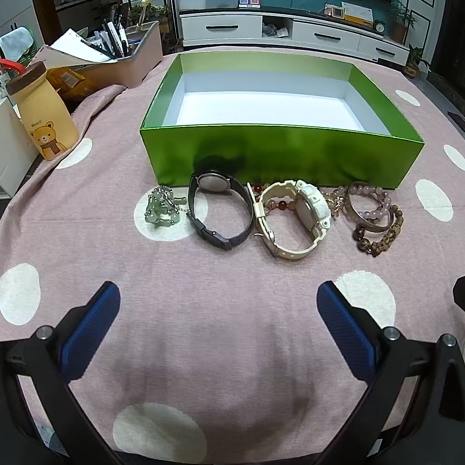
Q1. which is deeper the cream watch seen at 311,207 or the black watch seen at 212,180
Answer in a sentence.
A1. The black watch is farther.

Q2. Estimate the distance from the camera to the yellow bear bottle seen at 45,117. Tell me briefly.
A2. Depth: 0.240 meters.

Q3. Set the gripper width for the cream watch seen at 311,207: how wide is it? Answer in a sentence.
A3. That'd be about 0.058 meters.

